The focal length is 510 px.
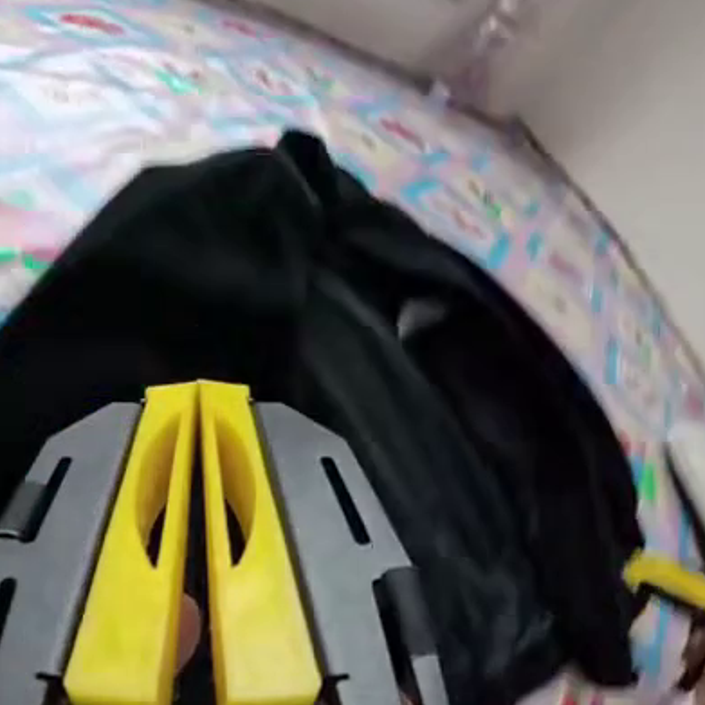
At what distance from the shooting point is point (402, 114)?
131.2cm

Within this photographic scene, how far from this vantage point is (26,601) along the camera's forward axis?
58mm

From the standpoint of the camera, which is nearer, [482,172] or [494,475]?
[494,475]

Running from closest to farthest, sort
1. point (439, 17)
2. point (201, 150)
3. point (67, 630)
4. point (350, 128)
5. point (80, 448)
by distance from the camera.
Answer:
1. point (67, 630)
2. point (80, 448)
3. point (201, 150)
4. point (350, 128)
5. point (439, 17)

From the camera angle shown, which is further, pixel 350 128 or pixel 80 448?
pixel 350 128

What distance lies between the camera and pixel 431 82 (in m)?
1.785

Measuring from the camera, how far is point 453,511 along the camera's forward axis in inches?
17.67

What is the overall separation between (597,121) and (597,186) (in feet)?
0.786

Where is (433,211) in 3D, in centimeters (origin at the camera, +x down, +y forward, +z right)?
(-26.0, 94.8, 15.8)

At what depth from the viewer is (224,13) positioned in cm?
121.7

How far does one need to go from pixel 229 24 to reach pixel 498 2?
3.239ft

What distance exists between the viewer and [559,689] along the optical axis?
42.2 cm

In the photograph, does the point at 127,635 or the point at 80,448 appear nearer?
the point at 127,635

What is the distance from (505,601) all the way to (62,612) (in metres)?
0.450

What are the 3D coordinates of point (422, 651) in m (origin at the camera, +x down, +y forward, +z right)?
(0.044, 0.069, 0.013)

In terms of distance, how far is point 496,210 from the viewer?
46.54 inches

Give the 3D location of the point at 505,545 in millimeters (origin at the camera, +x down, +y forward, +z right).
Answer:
(178, 465, 154)

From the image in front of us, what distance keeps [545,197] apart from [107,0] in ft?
4.423

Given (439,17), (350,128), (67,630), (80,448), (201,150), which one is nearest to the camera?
(67,630)

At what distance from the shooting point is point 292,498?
8.9 centimetres

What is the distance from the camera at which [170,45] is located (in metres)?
0.876

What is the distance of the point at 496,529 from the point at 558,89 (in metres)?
1.918

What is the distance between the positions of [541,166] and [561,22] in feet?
1.780
